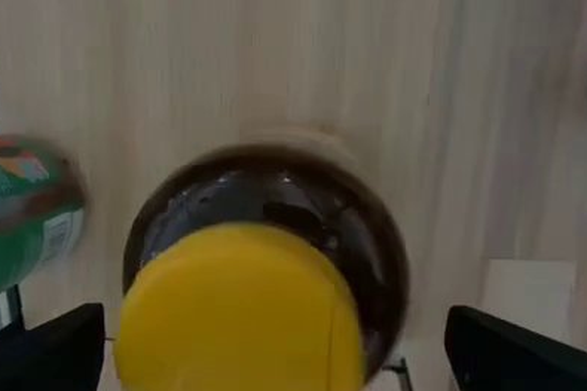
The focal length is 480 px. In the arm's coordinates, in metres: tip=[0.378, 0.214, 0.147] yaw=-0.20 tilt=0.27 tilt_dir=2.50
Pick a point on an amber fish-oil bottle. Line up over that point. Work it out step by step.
Amber fish-oil bottle: pixel (262, 324)
Where the gripper would land: (287, 330)
Error right in the image ≈ 0.000 m
Error up in the image ≈ 0.013 m
Image right, in the arm's axes = (cos(yaw), sin(yaw)) = (cos(-0.20), sin(-0.20)) = (0.980, -0.199)
Image up, in the arm's axes = (-sin(yaw), cos(yaw)) = (0.199, 0.980)
Move = error right × image right + error up × image up = 0.000 × (0.980, -0.199) + 0.013 × (0.199, 0.980) = (0.003, 0.013) m
Target = tip + move = (0.378, 0.214) + (0.003, 0.013) = (0.381, 0.227) m
Distance to move = √(0.003² + 0.013²) = 0.013 m
Already lined up (within 0.02 m)? 0.013 < 0.02, so yes
